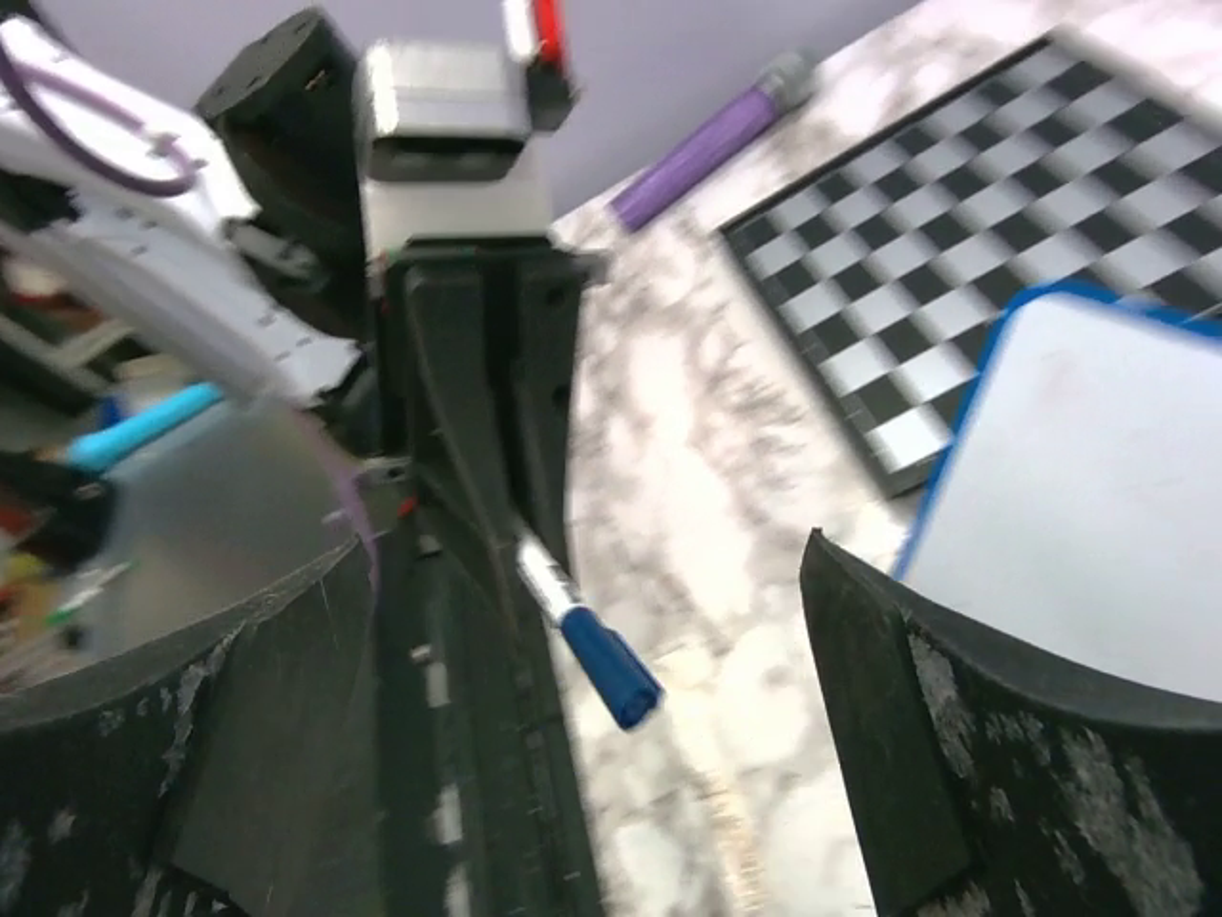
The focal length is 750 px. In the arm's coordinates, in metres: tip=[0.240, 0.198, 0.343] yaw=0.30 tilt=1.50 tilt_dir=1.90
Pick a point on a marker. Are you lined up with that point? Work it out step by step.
Marker: pixel (621, 679)
Spot straight below the gripper: (860, 829)
Error right in the image ≈ -0.008 m
Error up in the image ≈ -0.011 m, after correcting for the viewing angle (in raw pixels, the point is above the landing spot)
Image right, in the arm's axes = (cos(yaw), sin(yaw)) = (cos(0.30), sin(0.30)) = (0.955, 0.296)
Image up, in the arm's axes = (-sin(yaw), cos(yaw)) = (-0.296, 0.955)
Move = error right × image right + error up × image up = -0.008 × (0.955, 0.296) + (-0.011) × (-0.296, 0.955) = (-0.004, -0.013) m
New position = tip + move = (0.240, 0.198) + (-0.004, -0.013) = (0.236, 0.185) m
Length of the move = √((-0.004)² + (-0.013)²) = 0.014 m
Lined up (within 0.02 m)? 0.014 < 0.02, so yes
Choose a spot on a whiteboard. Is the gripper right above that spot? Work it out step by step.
Whiteboard: pixel (1066, 530)
Spot straight below the gripper: (860, 829)
Error right in the image ≈ 0.126 m
Error up in the image ≈ 0.095 m
Image right, in the arm's axes = (cos(yaw), sin(yaw)) = (cos(0.30), sin(0.30)) = (0.955, 0.296)
Image up, in the arm's axes = (-sin(yaw), cos(yaw)) = (-0.296, 0.955)
Move = error right × image right + error up × image up = 0.126 × (0.955, 0.296) + 0.095 × (-0.296, 0.955) = (0.092, 0.128) m
New position = tip + move = (0.240, 0.198) + (0.092, 0.128) = (0.332, 0.326) m
Length of the move = √(0.092² + 0.128²) = 0.158 m
Lined up (within 0.02 m)? 0.158 ≥ 0.02, so no
